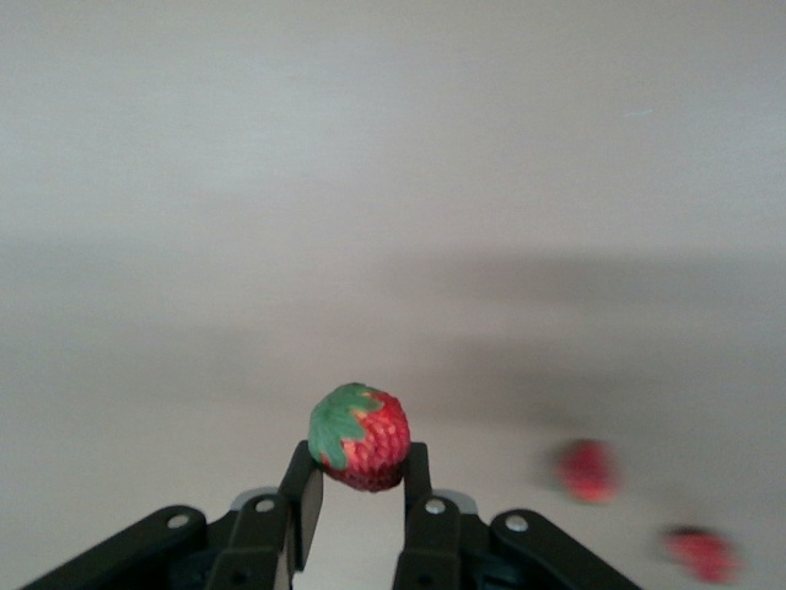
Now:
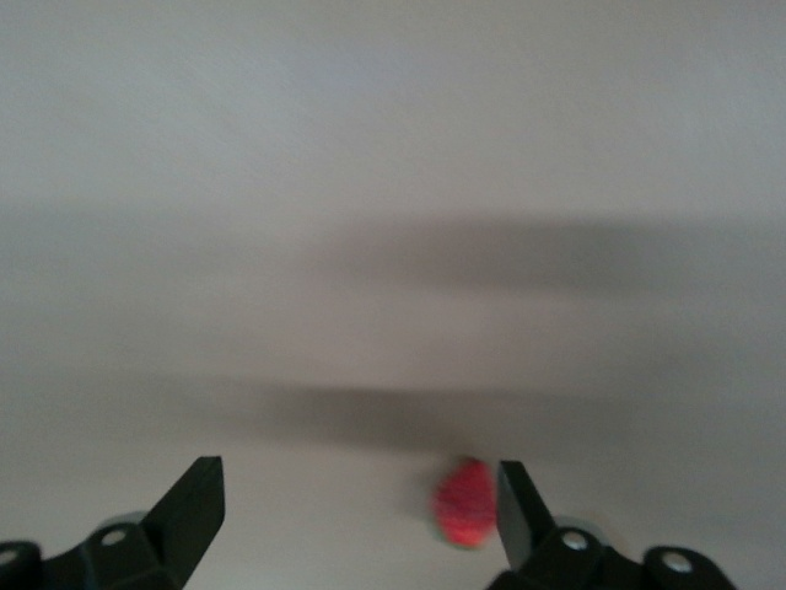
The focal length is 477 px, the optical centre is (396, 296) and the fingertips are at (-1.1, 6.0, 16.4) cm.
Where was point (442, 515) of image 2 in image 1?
[569, 478]
